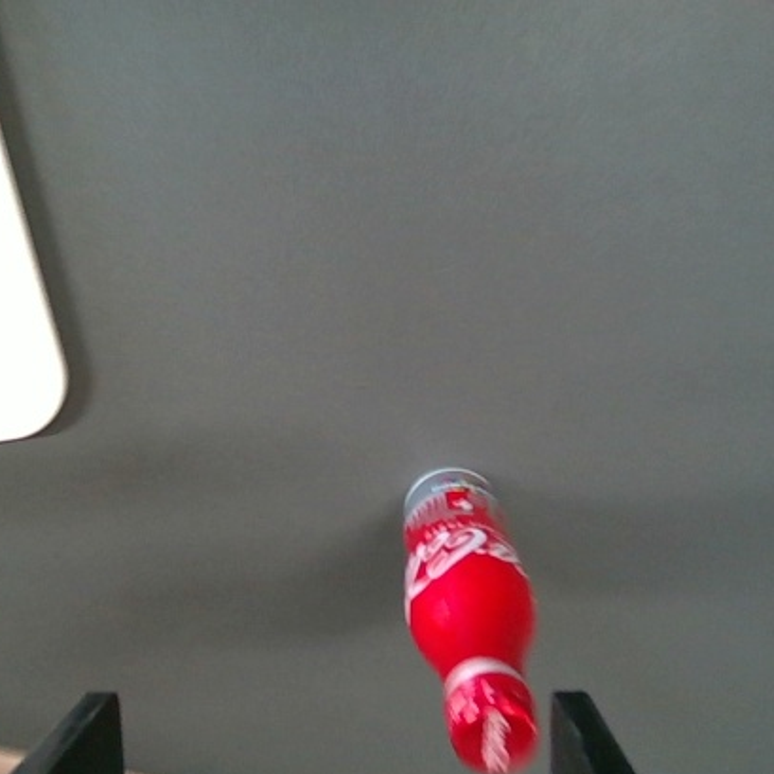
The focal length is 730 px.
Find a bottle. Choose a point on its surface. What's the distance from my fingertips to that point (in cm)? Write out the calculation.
Where the fingertips would meet: pixel (328, 706), depth ≈ 15.5 cm
Bottle: pixel (468, 600), depth ≈ 26.2 cm
Ahead = object depth − fingertip depth = 26.2 − 15.5 = 10.7 cm
Right of the fingertips ≈ 4.4 cm
Down from the fingertips ≈ -0.1 cm
Total distance = √(ahead² + right² + down²) = √(10.7² + 4.4² + (-0.1)²) = 11.6 cm
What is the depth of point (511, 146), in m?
0.333
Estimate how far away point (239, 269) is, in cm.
34.8
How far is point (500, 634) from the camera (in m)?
0.252
